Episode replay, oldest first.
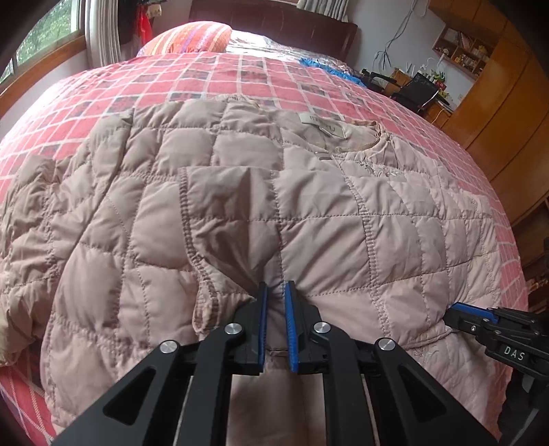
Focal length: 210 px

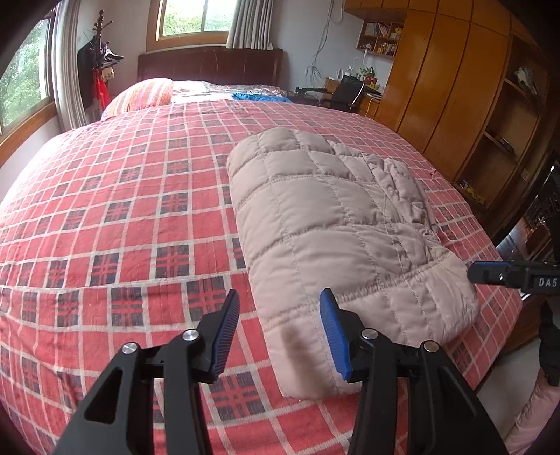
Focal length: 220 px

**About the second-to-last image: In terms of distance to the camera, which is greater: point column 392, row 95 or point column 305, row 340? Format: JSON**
{"value": "point column 392, row 95"}

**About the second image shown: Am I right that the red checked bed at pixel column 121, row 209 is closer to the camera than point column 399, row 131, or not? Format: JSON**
{"value": true}

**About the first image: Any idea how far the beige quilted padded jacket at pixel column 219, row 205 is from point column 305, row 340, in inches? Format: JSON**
{"value_in": 3.5}

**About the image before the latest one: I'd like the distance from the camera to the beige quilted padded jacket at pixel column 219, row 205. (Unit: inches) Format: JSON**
{"value_in": 4.9}

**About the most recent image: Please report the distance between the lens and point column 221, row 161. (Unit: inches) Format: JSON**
{"value_in": 14.1}

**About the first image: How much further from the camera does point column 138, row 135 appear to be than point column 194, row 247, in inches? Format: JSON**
{"value_in": 1.5}

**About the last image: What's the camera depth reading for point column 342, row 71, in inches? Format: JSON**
{"value_in": 89.6}

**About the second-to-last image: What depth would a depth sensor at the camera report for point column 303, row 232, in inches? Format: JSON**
{"value_in": 5.2}

